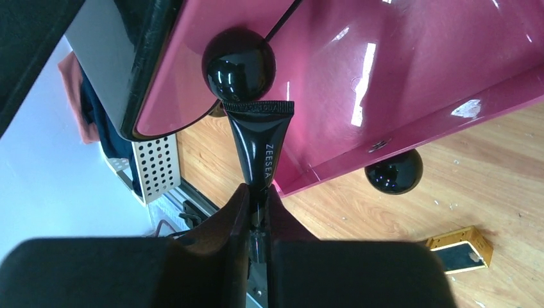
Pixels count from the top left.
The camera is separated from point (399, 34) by eight inches.
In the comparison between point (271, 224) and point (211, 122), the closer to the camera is point (271, 224).
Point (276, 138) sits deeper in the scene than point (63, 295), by four inches.
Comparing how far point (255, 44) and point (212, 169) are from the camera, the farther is point (212, 169).
